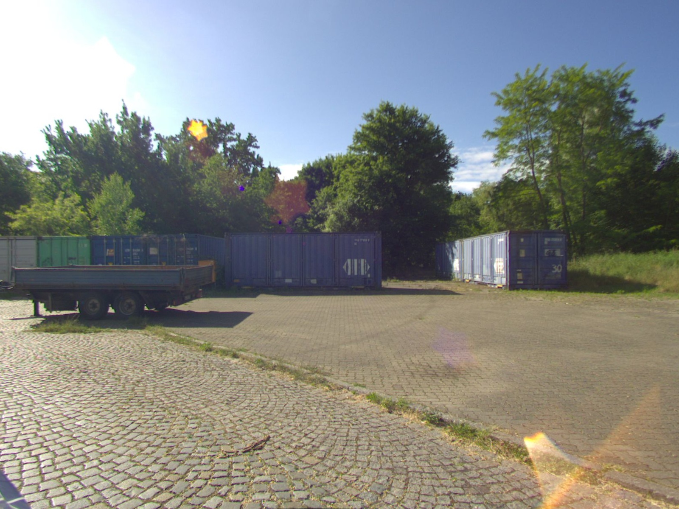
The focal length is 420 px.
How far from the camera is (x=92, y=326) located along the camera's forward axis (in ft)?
33.3

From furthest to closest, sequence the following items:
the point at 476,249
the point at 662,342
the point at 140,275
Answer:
1. the point at 476,249
2. the point at 140,275
3. the point at 662,342

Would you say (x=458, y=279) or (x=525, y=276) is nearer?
(x=525, y=276)

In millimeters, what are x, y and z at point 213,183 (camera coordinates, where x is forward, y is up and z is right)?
(41316, 6906, -12530)

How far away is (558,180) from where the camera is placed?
1478 inches

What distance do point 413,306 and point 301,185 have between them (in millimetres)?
55400

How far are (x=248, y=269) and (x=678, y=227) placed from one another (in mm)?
27446

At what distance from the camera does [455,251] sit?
27593mm

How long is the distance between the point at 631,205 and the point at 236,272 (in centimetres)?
2764

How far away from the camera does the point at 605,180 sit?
28249 mm

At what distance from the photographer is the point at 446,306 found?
44.7 feet

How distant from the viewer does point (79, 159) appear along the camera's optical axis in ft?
118

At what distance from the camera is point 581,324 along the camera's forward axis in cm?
1000

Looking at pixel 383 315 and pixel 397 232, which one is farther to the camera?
pixel 397 232

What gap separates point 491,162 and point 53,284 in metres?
32.5

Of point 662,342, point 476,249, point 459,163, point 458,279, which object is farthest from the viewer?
point 459,163

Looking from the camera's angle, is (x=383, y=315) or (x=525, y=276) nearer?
(x=383, y=315)

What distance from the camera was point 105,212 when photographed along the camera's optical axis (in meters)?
26.2

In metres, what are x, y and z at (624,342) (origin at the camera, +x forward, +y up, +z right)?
(7.87, -1.52, 5.08)

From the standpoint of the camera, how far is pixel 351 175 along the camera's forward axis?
32.7m

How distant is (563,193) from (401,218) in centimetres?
1247

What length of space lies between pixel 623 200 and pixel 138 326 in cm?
3239

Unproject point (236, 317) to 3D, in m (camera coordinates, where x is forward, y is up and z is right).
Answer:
(11.61, -1.71, -2.86)
